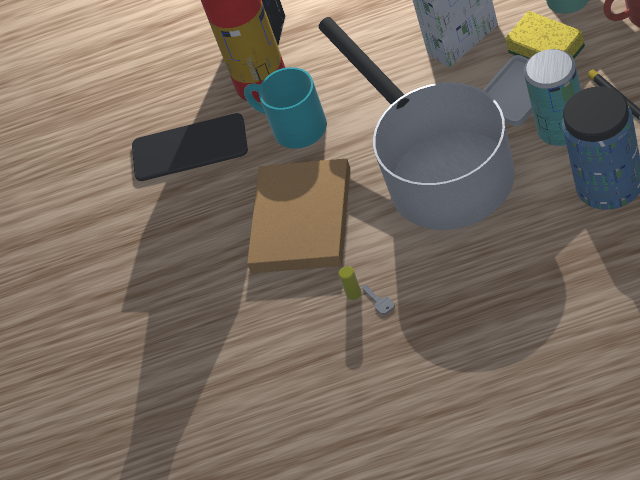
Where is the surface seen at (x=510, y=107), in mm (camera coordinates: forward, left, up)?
(2868, -252, 175)

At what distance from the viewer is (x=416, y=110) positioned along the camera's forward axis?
9.263ft

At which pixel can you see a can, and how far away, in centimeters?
(551, 91), 272.3 centimeters

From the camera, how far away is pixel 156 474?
263.9 cm

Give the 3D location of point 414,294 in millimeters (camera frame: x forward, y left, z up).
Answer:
(2718, -119, -68)

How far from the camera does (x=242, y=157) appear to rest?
292.7 cm

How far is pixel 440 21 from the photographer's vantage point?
9.432ft

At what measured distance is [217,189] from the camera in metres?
2.90

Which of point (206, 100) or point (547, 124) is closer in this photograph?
point (547, 124)

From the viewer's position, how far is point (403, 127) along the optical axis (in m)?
2.83

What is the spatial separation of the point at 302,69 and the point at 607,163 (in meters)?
0.46

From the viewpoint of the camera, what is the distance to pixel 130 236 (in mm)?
2886

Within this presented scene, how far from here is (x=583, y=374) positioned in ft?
8.48

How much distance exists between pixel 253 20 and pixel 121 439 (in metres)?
0.59

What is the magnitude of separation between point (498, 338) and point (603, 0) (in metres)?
0.57

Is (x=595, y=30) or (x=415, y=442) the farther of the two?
(x=595, y=30)

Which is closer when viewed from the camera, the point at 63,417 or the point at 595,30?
the point at 63,417

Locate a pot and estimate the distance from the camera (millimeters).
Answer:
(436, 146), 2854 millimeters

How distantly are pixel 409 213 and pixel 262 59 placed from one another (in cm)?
32.3
